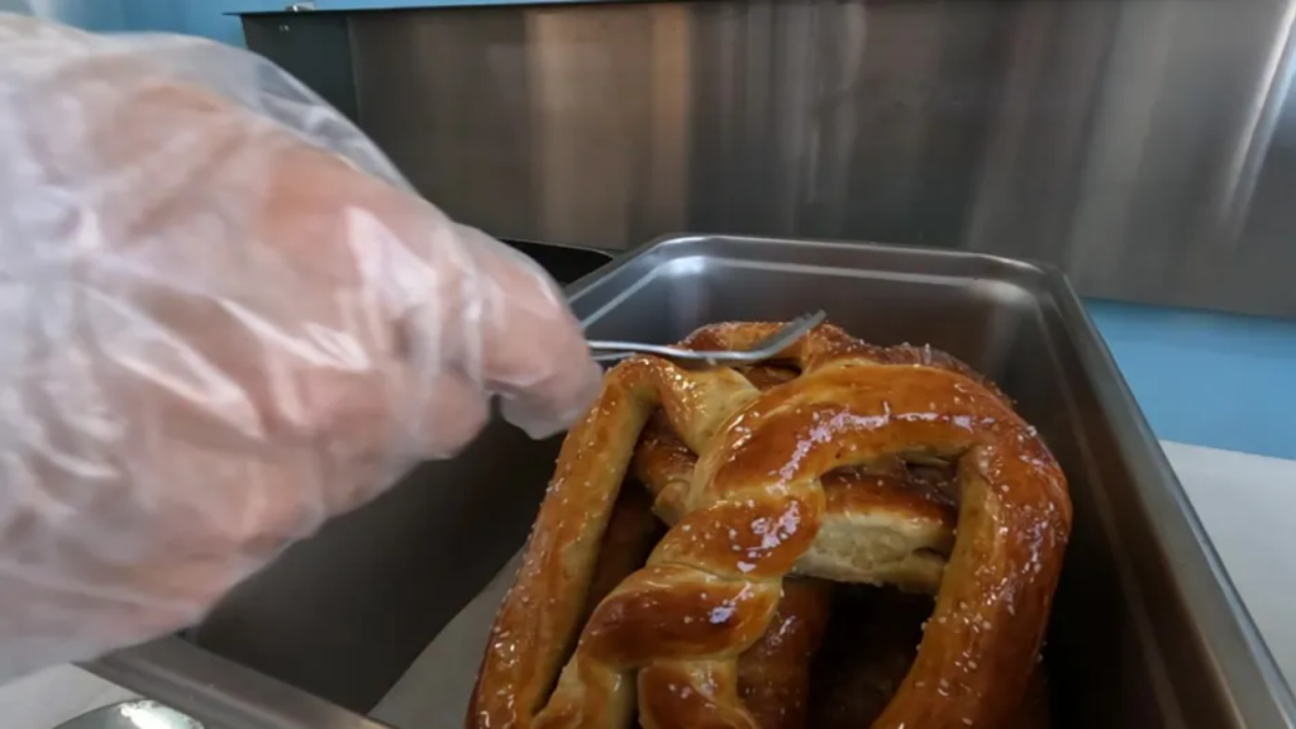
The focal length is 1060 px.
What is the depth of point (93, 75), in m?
0.156
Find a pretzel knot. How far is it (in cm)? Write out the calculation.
Pixel: (768, 537)
Edges: (499, 615), (1059, 470)
Apparent span = sqrt((1059 - 499)^2 + (615 - 470)^2) = 578 px
Real span: about 12.4 cm
Distance from the camera = focal length * real span / apparent span = 1060 * 12.4 / 578 = 22.7 cm
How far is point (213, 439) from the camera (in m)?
0.148
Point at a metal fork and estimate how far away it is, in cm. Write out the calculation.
Pixel: (713, 357)
Edges: (594, 357), (827, 315)
Apparent span = sqrt((827 - 594)^2 + (357 - 315)^2) = 237 px
Real span: about 6.8 cm
Distance from the camera = focal length * real span / apparent span = 1060 * 6.8 / 237 = 30.4 cm
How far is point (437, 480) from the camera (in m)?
0.296
